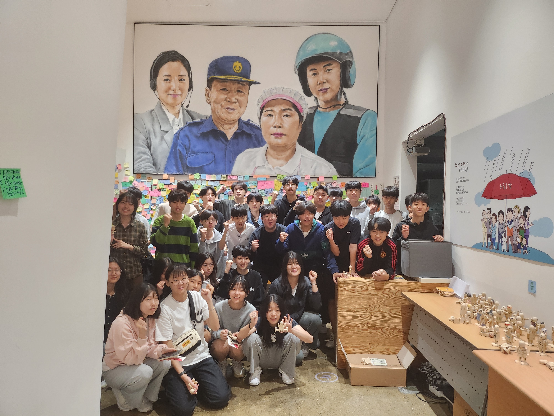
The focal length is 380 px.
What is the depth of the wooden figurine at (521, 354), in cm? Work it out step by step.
Endpoints: (522, 340), (521, 364)
Real size ≈ 11.9 cm
Apparent size = √((522 - 521)² + (364 - 340)²) = 24 px
Depth = focal length · real size / apparent size = 380 · 11.9 / 24 = 188.4 cm
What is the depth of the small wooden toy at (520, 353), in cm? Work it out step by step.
Endpoints: (522, 340), (521, 364)
Real size ≈ 12.0 cm
Apparent size = √((522 - 521)² + (364 - 340)²) = 24 px
Depth = focal length · real size / apparent size = 380 · 12.0 / 24 = 190.0 cm
